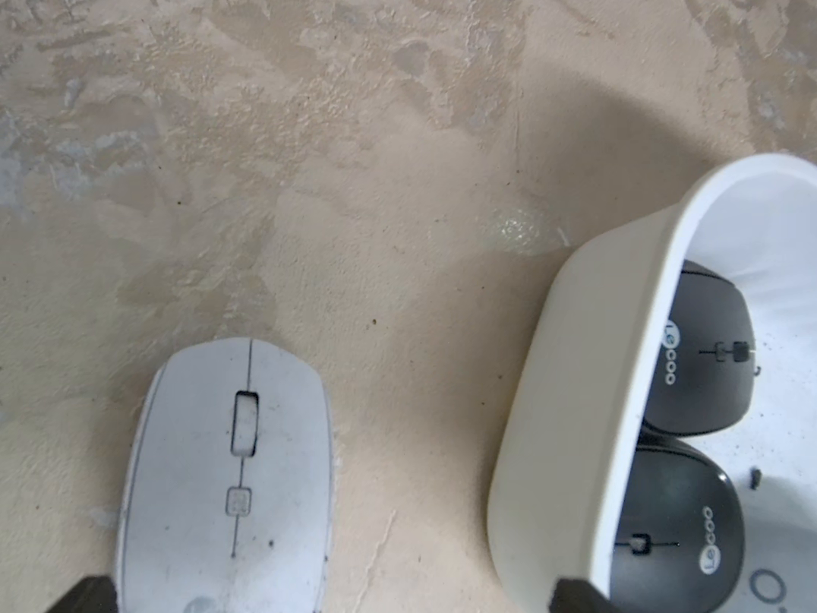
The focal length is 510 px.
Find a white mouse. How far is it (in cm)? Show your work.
Position in the image: (228, 491)
Edge pixels: (122, 513), (329, 542)
Apparent span = √((329 - 122)² + (542 - 513)²) = 209 px
True span ≈ 5.4 cm
Distance from the camera = focal length × true span / apparent span = 510 × 5.4 / 209 = 13.2 cm
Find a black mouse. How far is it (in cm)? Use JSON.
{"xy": [679, 529], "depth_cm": 16.7}
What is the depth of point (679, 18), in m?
0.223
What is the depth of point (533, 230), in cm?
19.4
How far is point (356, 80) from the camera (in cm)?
17.7
